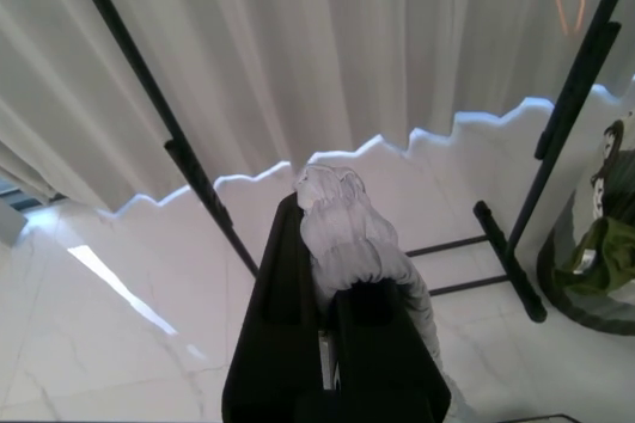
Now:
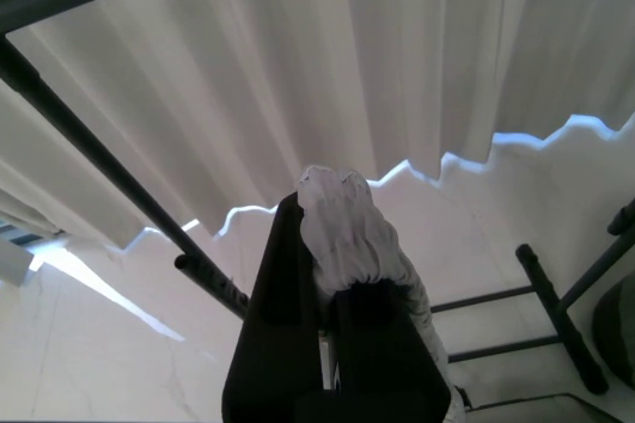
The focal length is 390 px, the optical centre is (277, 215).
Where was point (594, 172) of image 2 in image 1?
hidden
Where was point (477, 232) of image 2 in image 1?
[440, 194]
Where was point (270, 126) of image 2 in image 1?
[256, 90]
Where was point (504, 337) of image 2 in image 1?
[460, 279]
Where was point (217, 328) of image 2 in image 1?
[200, 278]
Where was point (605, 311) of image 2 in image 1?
[545, 249]
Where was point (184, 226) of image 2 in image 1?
[175, 192]
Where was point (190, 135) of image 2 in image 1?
[184, 96]
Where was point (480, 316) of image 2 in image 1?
[439, 262]
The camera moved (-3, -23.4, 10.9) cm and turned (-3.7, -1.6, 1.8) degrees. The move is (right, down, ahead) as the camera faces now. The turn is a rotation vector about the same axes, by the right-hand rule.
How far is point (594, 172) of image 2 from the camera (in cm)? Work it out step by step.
Same point in image 1: hidden, so can't triangulate
Estimated depth ≈ 121.5 cm
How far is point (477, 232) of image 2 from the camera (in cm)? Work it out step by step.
Same point in image 1: (440, 194)
Lens distortion: small
With the camera's turn undone = (440, 194) rotated by (3.7, 1.6, -1.8) degrees = (453, 163)
Disparity in y = 163 - 232 = -69 px
Pixels from centre = 163 - 215 = -52 px
Depth = (focal length * move down - pixels from centre * move ahead) / disparity = (390 * (-23.4) - (-52) * 10.9) / (-69) = (-9126 - (-566.8)) / (-69) = -8559.2 / (-69) = 124.0 cm
